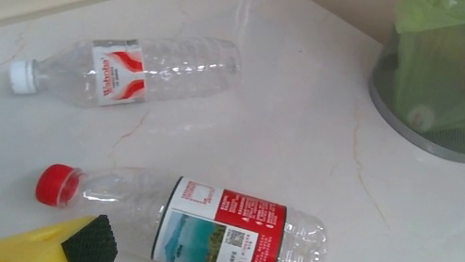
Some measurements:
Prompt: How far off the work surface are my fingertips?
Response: Roughly 231 mm.

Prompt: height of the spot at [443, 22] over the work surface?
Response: Roughly 162 mm.

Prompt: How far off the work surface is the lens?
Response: Roughly 317 mm.

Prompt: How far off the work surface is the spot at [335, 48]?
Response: Roughly 0 mm.

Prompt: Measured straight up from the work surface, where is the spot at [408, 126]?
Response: Roughly 18 mm.

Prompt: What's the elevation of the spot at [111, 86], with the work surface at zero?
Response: Roughly 40 mm.

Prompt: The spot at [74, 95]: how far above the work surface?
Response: Roughly 18 mm.

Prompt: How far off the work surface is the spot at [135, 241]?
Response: Roughly 27 mm.

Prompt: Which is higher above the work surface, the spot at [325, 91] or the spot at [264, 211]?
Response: The spot at [264, 211].

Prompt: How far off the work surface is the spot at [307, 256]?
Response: Roughly 51 mm.

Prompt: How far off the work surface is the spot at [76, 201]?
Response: Roughly 24 mm.

